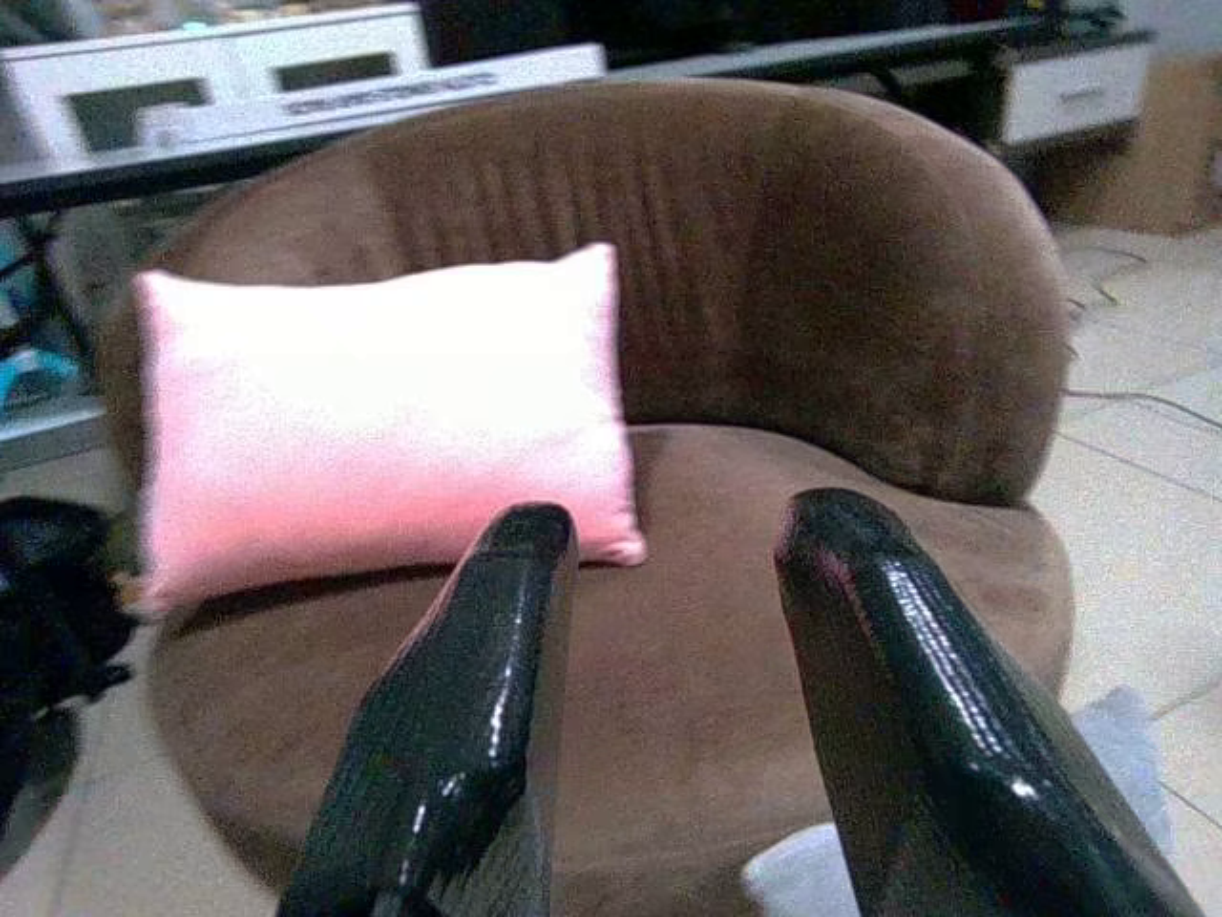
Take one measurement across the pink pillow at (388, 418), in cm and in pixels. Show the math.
Actual size ≈ 36.7 cm
Edge pixels: (151, 441), (619, 396)
Size in the image = √((619 - 151)² + (441 - 396)²) = 470 px
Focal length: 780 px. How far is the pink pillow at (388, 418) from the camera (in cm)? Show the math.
Distance from the camera = focal length × actual size / size in the image = 780 × 36.7 / 470 = 60.9 cm
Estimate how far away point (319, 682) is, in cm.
54.7
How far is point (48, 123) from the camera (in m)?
1.350
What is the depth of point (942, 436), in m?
0.662
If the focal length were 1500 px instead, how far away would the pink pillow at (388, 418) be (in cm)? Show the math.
Distance from the camera = focal length × actual size / size in the image = 1500 × 36.7 / 470 = 117.1 cm
